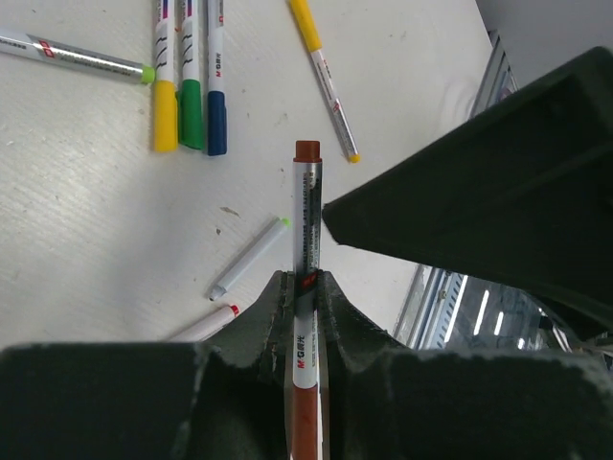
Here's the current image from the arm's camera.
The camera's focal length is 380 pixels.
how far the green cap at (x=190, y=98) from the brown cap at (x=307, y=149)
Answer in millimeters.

131 millimeters

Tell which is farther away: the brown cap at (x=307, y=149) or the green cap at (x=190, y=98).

the green cap

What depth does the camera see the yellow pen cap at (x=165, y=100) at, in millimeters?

217 millimeters

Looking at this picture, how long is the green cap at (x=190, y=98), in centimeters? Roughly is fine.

4 centimeters

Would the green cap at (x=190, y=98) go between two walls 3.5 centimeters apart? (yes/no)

yes

